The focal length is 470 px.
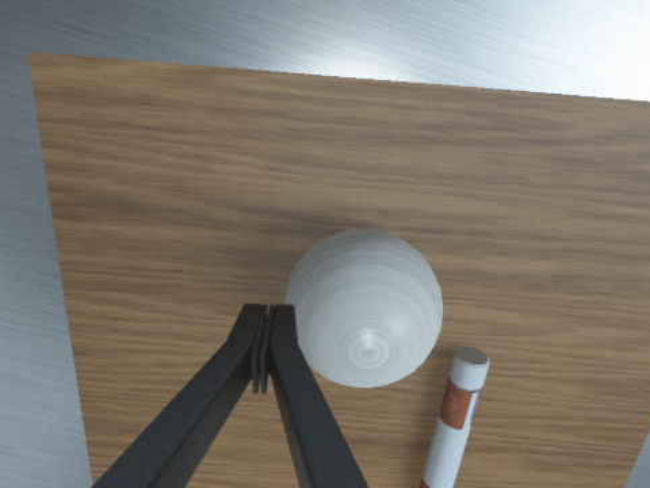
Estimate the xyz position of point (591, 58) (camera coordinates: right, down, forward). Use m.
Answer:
(0.093, -0.065, 0.167)

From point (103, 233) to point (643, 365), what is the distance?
24.4cm

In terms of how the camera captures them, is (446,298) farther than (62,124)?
Yes

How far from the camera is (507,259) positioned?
19.6 centimetres

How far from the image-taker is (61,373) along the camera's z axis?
219mm

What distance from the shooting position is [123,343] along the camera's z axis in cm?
21.2

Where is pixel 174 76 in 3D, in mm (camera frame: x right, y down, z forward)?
(-54, -60, 168)

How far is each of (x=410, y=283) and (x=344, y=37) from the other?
0.088m

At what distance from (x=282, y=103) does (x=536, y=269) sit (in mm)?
124

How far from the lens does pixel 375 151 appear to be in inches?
7.03

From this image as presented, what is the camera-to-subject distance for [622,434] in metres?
0.233

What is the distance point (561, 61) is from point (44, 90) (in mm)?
186

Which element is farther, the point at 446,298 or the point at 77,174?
the point at 446,298

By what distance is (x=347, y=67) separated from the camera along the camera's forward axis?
16.7cm

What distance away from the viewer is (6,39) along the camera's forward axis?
16.3 cm

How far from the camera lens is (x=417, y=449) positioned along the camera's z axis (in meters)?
0.237
